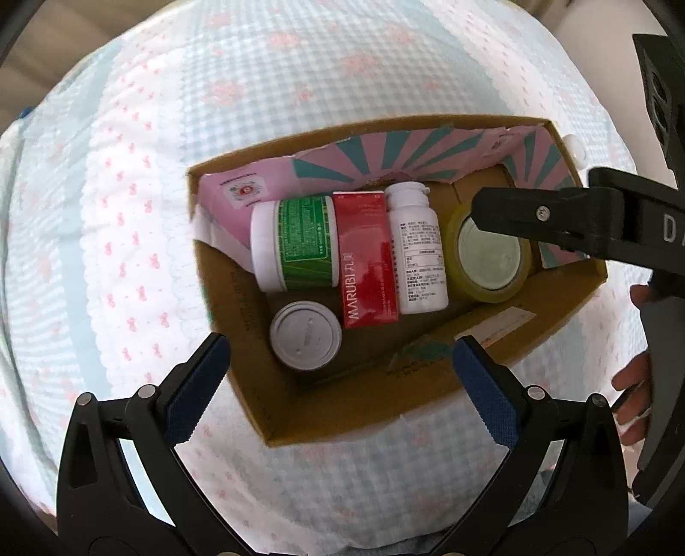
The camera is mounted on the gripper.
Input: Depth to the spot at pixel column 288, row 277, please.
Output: 19.7 cm or so.
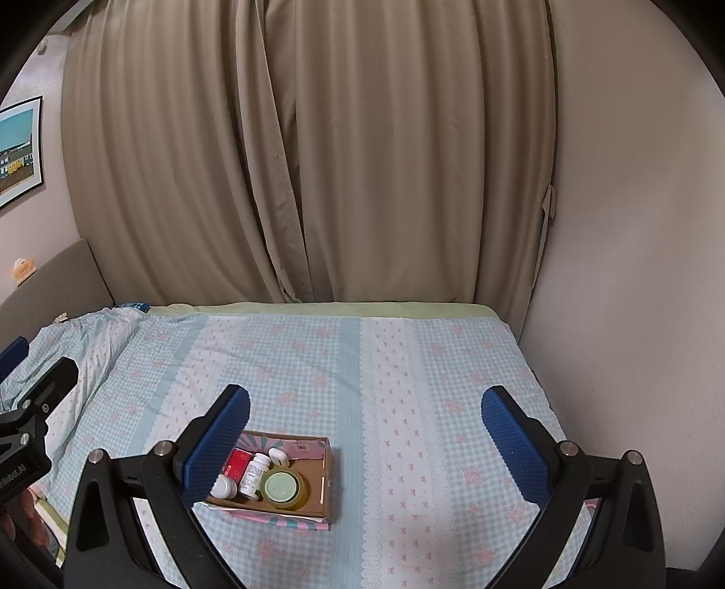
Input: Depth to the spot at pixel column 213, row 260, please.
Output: 98.9 cm or so.
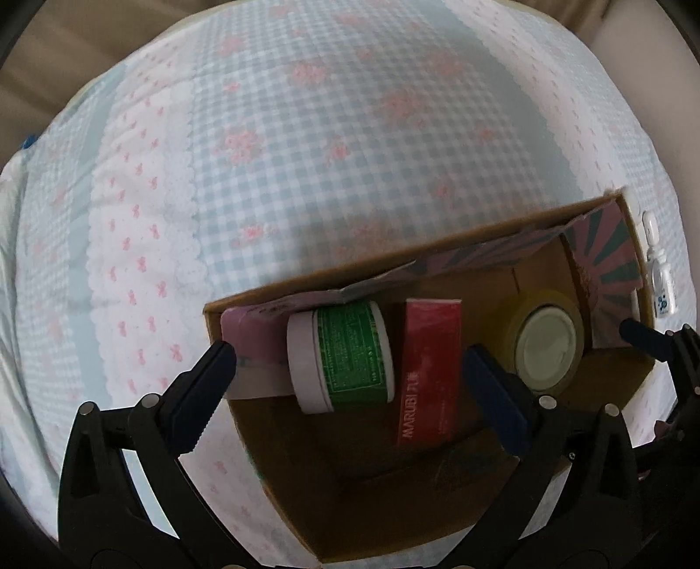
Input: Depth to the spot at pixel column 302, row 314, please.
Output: 16.1 cm or so.
